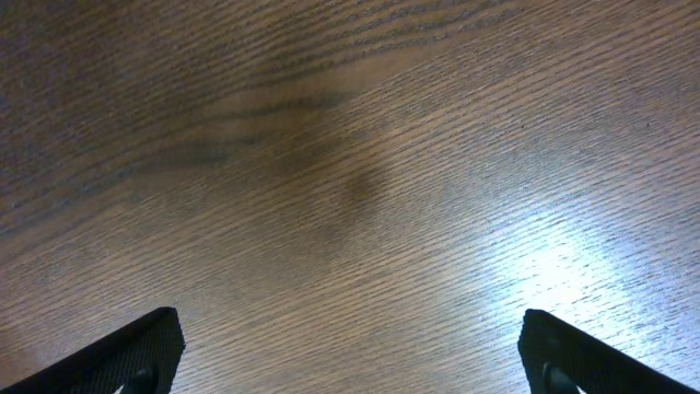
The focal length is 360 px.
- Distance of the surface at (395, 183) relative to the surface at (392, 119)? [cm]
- 2.6 centimeters.
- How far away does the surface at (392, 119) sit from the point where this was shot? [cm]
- 14.2 centimeters.
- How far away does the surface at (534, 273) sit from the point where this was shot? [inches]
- 6.0 inches.
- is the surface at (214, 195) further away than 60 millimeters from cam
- Yes.
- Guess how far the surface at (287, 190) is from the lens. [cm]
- 15.0 centimeters.
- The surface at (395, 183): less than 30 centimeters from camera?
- Yes.
